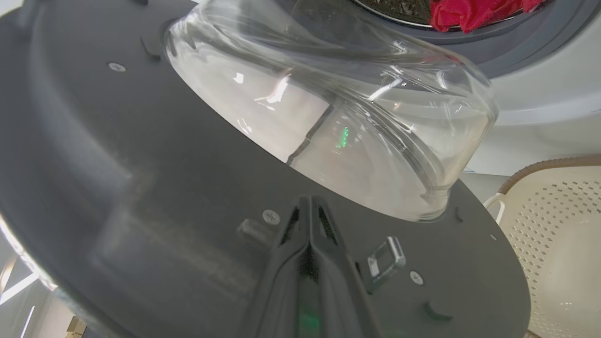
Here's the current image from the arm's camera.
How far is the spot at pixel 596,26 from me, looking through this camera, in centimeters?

21.8

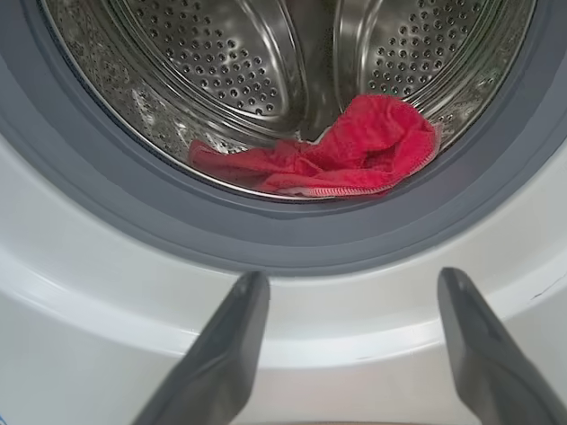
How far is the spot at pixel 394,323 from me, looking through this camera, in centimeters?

34.1

